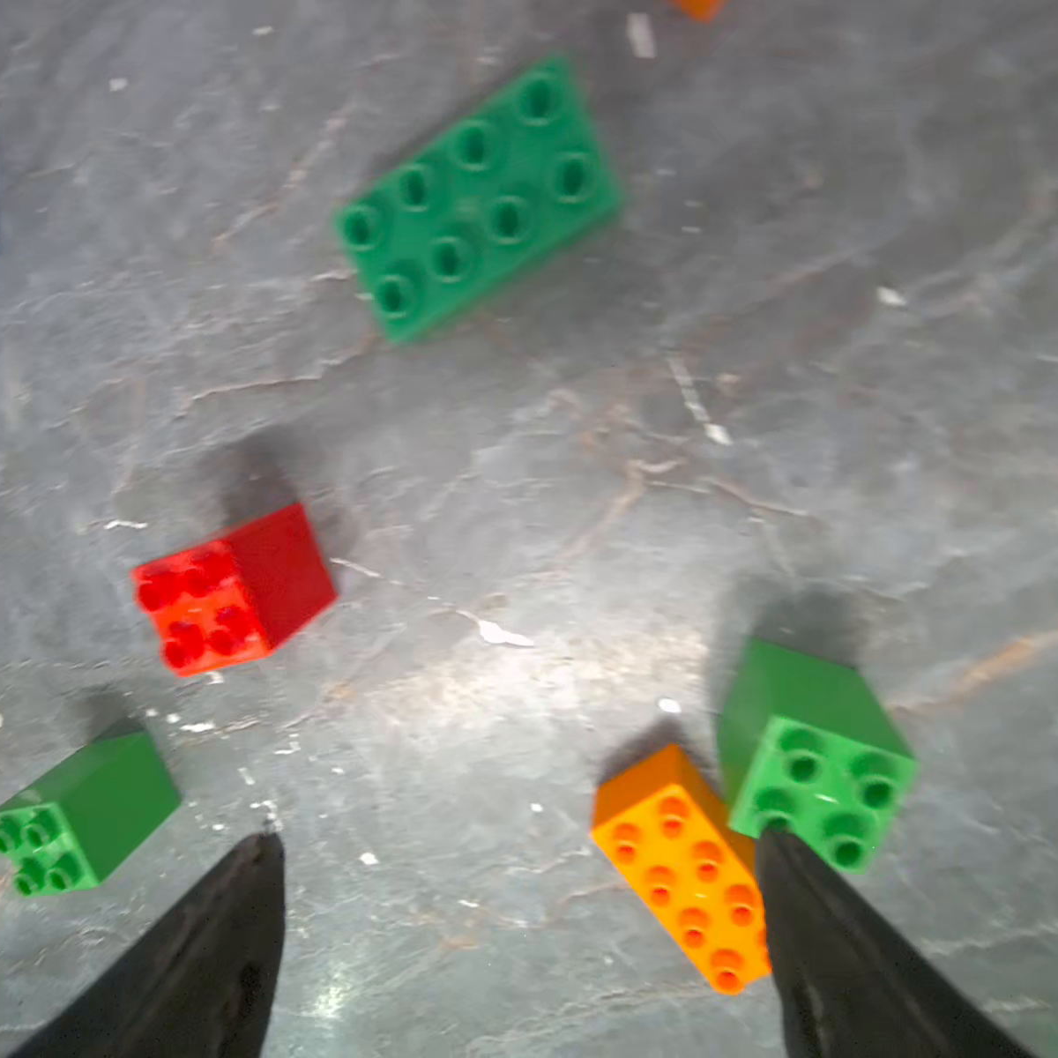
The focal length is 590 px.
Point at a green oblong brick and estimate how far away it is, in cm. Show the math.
Position in the image: (481, 197)
Opposite edges: (357, 275), (592, 129)
Span in pixels = sqrt((592 - 357)**2 + (275 - 129)**2) = 277 px
True span ~ 6.3 cm
Distance = focal length * true span / span in pixels = 590 * 6.3 / 277 = 13.4 cm
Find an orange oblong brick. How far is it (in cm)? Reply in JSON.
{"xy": [684, 871], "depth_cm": 17.4}
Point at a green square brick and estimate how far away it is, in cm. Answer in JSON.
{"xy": [816, 761], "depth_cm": 13.5}
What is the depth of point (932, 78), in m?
0.130
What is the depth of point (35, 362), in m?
0.194
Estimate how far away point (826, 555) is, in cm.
16.1
